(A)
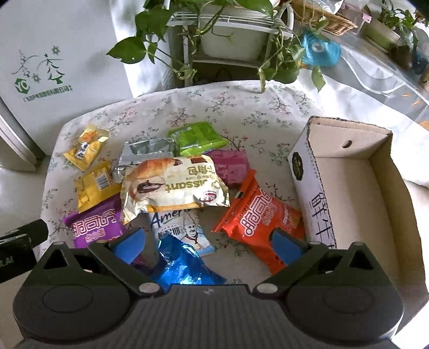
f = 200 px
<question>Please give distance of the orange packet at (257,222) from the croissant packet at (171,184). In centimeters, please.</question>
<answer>10.2</answer>
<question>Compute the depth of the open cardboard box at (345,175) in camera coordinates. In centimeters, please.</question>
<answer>26.8</answer>
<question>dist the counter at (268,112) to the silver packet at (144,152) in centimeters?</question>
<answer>24.0</answer>
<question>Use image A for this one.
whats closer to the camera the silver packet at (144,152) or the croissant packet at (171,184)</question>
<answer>croissant packet</answer>
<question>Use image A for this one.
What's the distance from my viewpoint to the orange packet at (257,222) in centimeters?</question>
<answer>21.1</answer>
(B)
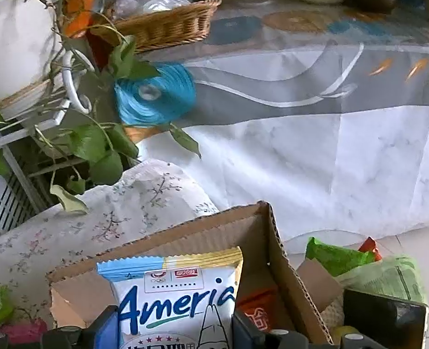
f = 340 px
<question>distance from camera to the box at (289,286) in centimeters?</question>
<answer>26.0</answer>
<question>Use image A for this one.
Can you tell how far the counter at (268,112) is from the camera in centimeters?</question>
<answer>35.2</answer>
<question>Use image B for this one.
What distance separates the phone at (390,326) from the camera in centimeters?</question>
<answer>38.5</answer>
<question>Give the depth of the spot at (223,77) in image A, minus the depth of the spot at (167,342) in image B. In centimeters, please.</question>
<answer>62.5</answer>
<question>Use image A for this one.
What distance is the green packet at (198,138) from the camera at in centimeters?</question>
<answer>28.2</answer>
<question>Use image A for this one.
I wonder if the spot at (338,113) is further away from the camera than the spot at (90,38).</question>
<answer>yes</answer>
